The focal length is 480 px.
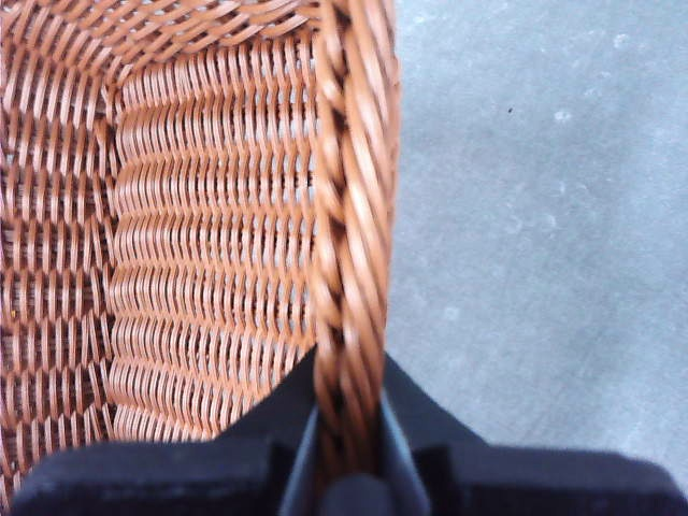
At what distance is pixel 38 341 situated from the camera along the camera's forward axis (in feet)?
0.773

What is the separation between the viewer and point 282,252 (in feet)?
0.659

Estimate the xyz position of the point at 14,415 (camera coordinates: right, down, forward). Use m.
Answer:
(-0.156, 0.074, 0.224)

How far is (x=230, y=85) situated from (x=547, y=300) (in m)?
0.256

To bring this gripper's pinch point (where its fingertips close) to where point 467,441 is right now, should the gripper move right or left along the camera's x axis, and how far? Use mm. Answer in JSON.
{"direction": "right", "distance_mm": 20}

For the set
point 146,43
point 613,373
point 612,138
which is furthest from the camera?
point 612,138

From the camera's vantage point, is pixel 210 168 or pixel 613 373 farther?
pixel 613 373

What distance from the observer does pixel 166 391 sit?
229mm

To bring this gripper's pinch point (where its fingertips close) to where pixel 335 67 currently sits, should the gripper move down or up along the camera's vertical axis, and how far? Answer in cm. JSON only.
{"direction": "up", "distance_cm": 6.3}

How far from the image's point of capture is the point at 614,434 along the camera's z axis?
317mm

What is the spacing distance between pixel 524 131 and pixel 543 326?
0.155m

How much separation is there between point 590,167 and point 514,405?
18.7 centimetres

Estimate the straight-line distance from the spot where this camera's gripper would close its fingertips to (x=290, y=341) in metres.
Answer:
0.068

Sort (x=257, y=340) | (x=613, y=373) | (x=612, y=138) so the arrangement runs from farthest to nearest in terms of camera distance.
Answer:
(x=612, y=138), (x=613, y=373), (x=257, y=340)

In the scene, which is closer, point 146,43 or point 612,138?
point 146,43

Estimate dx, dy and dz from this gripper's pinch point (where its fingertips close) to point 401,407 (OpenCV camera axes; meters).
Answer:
(0.009, 0.002, -0.043)

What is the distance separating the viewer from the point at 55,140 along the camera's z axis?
24.1 cm

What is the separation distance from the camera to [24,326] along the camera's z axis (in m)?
0.231

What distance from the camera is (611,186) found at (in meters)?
0.363

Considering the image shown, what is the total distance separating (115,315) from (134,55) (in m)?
0.132

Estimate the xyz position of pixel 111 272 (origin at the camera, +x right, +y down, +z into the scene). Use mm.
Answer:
(-127, 8, 257)

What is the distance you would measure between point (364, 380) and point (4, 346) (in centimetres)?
20.8

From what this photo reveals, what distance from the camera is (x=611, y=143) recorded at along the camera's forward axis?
0.372 meters

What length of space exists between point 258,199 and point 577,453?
17.2 cm

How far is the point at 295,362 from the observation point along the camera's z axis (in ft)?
0.635

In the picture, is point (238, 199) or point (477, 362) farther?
point (477, 362)

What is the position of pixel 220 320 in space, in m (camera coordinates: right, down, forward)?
(-0.059, 0.029, 0.216)
